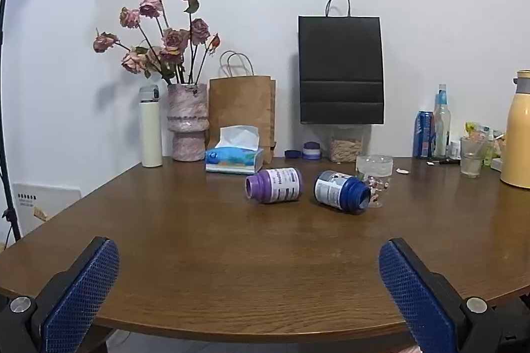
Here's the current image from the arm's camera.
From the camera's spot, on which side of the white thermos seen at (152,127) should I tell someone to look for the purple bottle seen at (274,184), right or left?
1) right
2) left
1)
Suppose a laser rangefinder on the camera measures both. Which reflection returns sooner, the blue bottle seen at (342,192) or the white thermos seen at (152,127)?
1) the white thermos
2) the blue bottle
2)
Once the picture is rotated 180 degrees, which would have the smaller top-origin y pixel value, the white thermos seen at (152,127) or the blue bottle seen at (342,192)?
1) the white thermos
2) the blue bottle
2)
